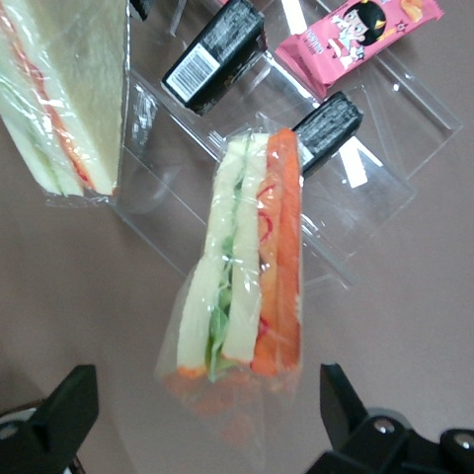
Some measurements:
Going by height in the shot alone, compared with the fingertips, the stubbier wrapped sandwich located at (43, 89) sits higher.
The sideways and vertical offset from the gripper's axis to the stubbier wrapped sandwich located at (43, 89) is 8.6 centimeters left and 12.2 centimeters up.
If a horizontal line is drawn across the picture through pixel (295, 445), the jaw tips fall above it.
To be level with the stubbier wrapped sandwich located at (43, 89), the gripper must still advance 4.8 centimeters.
